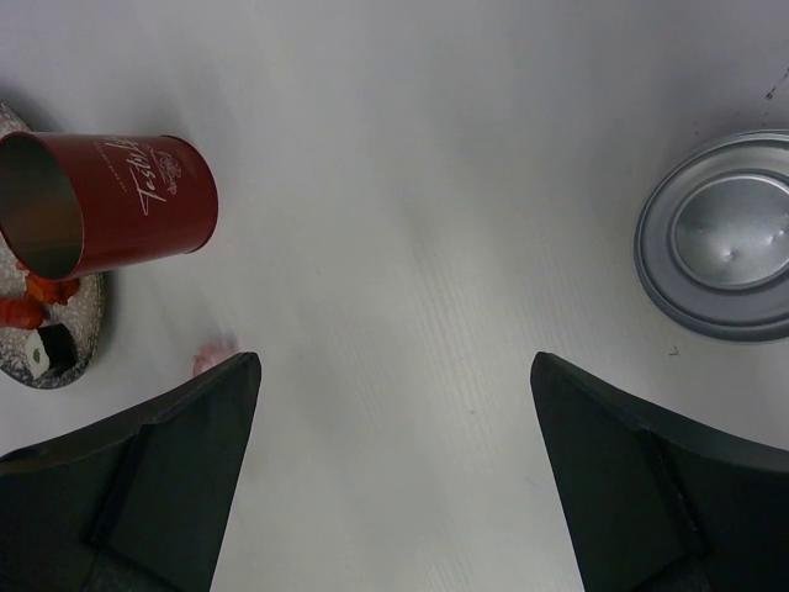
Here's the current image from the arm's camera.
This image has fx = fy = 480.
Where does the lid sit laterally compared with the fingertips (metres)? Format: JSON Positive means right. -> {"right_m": 0.153}
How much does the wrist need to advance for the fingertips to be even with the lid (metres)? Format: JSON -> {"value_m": 0.082}
